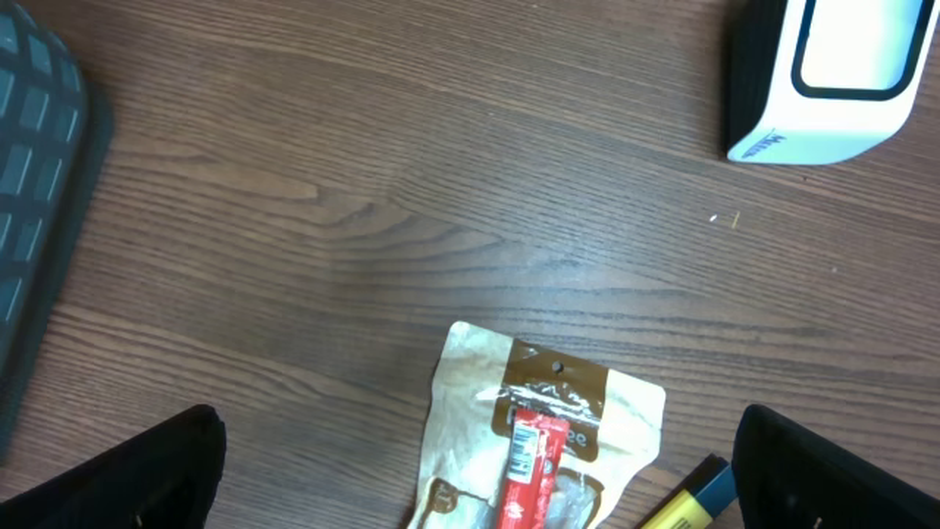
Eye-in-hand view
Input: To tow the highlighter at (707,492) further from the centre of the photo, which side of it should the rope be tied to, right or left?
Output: Right
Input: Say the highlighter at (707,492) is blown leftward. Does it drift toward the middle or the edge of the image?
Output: The middle
